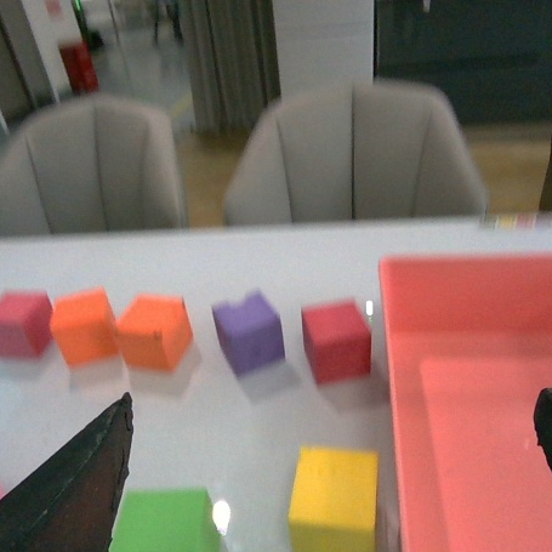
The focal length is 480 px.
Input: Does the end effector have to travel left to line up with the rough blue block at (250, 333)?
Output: yes
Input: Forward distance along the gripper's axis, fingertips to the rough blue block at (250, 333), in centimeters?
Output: 34.2
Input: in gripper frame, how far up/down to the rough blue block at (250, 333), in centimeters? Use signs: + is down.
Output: 21.5
